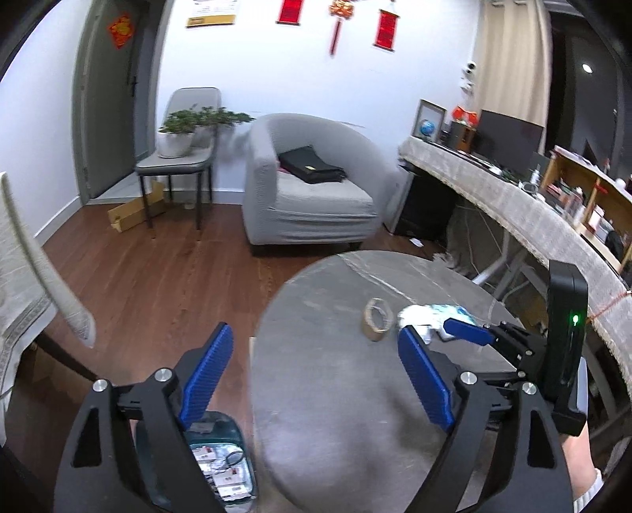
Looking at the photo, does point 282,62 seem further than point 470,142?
No

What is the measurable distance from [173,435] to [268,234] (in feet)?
3.488

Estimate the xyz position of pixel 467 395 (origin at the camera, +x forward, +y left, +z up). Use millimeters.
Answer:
(64, -55, -48)

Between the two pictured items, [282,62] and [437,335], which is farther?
[282,62]

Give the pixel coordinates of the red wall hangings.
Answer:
[290, 11]

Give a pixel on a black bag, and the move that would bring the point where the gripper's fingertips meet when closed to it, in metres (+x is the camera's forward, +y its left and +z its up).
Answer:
(311, 163), offset (1.095, 0.011, 0.556)

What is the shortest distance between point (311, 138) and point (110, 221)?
4.834ft

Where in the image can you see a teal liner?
(221, 462)

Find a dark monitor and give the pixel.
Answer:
(509, 142)

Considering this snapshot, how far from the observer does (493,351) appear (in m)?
0.286

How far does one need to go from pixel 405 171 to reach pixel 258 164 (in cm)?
103.8

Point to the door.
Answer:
(121, 29)

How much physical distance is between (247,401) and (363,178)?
3.708 ft

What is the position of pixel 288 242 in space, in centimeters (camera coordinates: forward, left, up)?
(113.7, 12.1, 9.1)

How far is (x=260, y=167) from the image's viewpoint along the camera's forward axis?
85.9 centimetres

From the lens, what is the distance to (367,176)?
1.168 metres

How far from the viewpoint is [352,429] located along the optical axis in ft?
0.622

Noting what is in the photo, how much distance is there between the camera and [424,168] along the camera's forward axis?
1.343 m

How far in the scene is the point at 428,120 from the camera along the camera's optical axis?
4.427 ft

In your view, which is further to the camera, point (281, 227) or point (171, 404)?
point (281, 227)

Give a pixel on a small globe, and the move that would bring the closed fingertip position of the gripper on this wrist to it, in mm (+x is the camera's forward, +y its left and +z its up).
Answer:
[428, 127], offset (1220, -787, 956)

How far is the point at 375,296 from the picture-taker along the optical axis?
0.351m

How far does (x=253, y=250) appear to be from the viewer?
1243 millimetres
